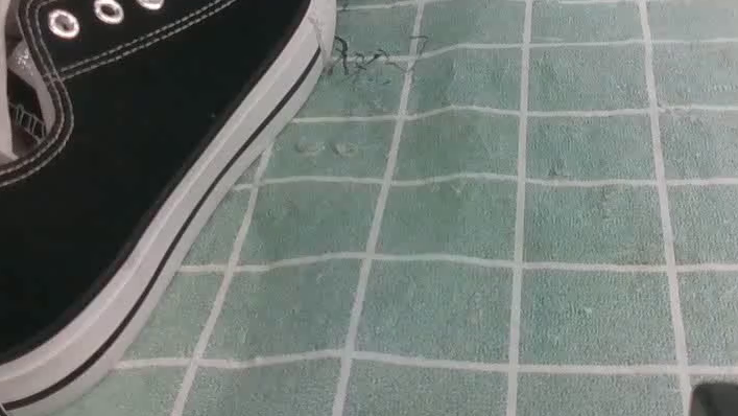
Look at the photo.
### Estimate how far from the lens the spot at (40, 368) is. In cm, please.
The range from the camera to the spot at (40, 368) is 27.0 cm.

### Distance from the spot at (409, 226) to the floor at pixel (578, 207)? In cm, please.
The distance from the floor at pixel (578, 207) to the spot at (409, 226) is 5.7 cm.

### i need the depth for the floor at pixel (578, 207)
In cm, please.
In camera coordinates, the floor at pixel (578, 207) has a depth of 31.2 cm.

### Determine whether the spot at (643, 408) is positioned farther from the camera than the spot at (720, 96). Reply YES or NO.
NO.

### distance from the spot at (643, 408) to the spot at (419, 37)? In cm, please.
The spot at (419, 37) lies at a distance from the spot at (643, 408) of about 21.3 cm.

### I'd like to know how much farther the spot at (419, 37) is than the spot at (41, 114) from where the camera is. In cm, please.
The depth of the spot at (419, 37) exceeds that of the spot at (41, 114) by 12.8 cm.

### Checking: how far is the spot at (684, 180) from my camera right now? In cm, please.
The range from the camera to the spot at (684, 180) is 31.2 cm.

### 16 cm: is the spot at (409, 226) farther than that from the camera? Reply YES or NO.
YES.

